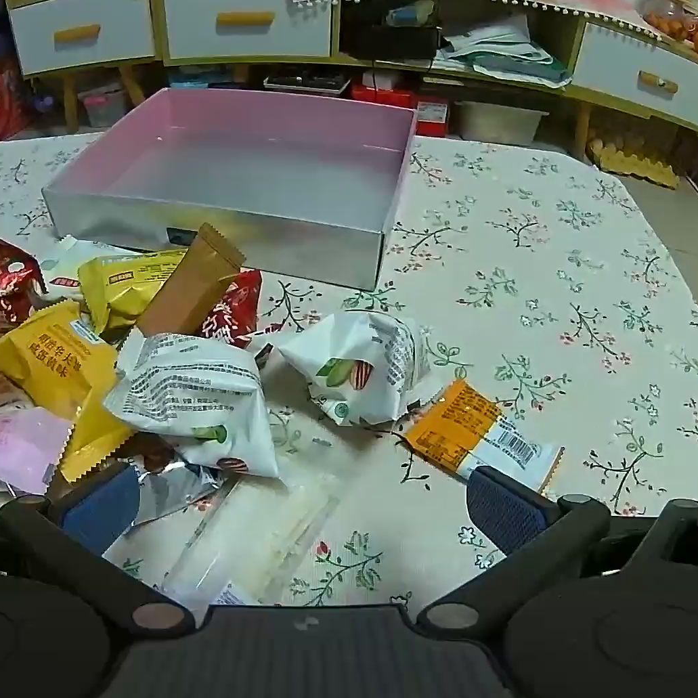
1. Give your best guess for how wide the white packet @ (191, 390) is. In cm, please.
6.3 centimeters
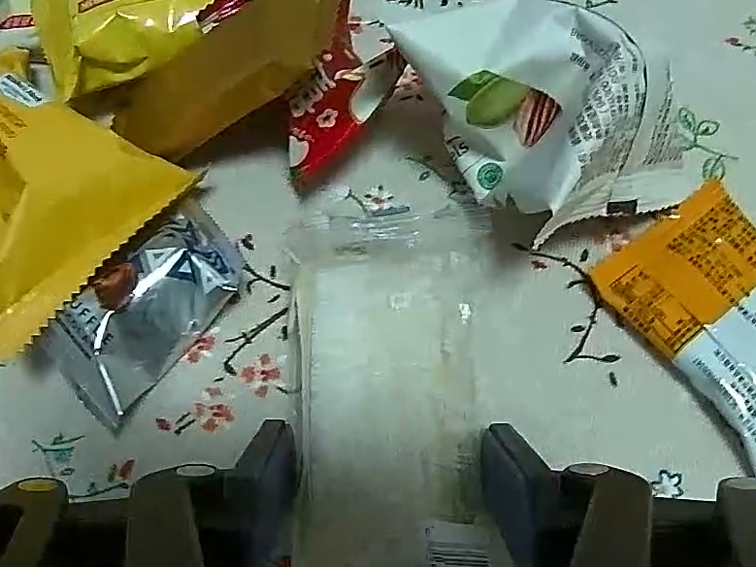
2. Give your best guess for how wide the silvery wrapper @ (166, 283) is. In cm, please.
3.0 centimeters
